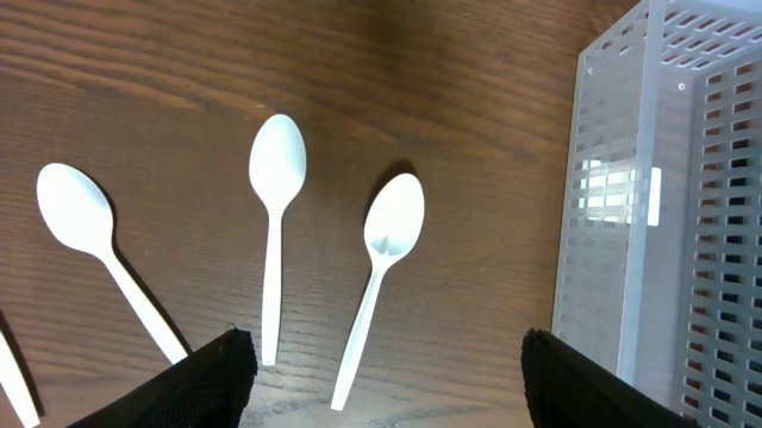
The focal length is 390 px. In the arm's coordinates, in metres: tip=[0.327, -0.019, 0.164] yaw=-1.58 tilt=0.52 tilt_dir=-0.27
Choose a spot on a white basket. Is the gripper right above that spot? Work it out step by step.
White basket: pixel (657, 310)
Spot straight below the gripper: (344, 275)
Gap right in the picture ≈ 0.244 m
Gap up in the picture ≈ -0.030 m
Picture right, in the arm's axes = (cos(yaw), sin(yaw)) = (cos(-1.58), sin(-1.58)) = (-0.009, -1.000)
Picture up, in the arm's axes = (-sin(yaw), cos(yaw)) = (1.000, -0.009)
Move = gap right × picture right + gap up × picture up = 0.244 × (-0.009, -1.000) + (-0.030) × (1.000, -0.009) = (-0.032, -0.244) m
Target = tip + move = (0.327, -0.019) + (-0.032, -0.244) = (0.295, -0.263) m
Distance to move = √((-0.032)² + (-0.244)²) = 0.246 m
Lined up (within 0.02 m)? 0.246 ≥ 0.02, so no
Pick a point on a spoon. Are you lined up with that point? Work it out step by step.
Spoon: pixel (73, 201)
Spot straight below the gripper: (344, 275)
Gap right in the picture ≈ -0.174 m
Gap up in the picture ≈ 0.047 m
Picture right, in the arm's axes = (cos(yaw), sin(yaw)) = (cos(-1.58), sin(-1.58)) = (-0.009, -1.000)
Picture up, in the arm's axes = (-sin(yaw), cos(yaw)) = (1.000, -0.009)
Move = gap right × picture right + gap up × picture up = -0.174 × (-0.009, -1.000) + 0.047 × (1.000, -0.009) = (0.049, 0.174) m
Target = tip + move = (0.327, -0.019) + (0.049, 0.174) = (0.376, 0.155) m
Distance to move = √(0.049² + 0.174²) = 0.181 m
Lined up (within 0.02 m)? 0.181 ≥ 0.02, so no
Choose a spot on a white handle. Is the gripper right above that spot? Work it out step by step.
White handle: pixel (149, 315)
Spot straight below the gripper: (344, 275)
Gap right in the picture ≈ -0.127 m
Gap up in the picture ≈ -0.026 m
Picture right, in the arm's axes = (cos(yaw), sin(yaw)) = (cos(-1.58), sin(-1.58)) = (-0.009, -1.000)
Picture up, in the arm's axes = (-sin(yaw), cos(yaw)) = (1.000, -0.009)
Move = gap right × picture right + gap up × picture up = -0.127 × (-0.009, -1.000) + (-0.026) × (1.000, -0.009) = (-0.025, 0.127) m
Target = tip + move = (0.327, -0.019) + (-0.025, 0.127) = (0.302, 0.108) m
Distance to move = √((-0.025)² + 0.127²) = 0.129 m
Lined up (within 0.02 m)? 0.129 ≥ 0.02, so no
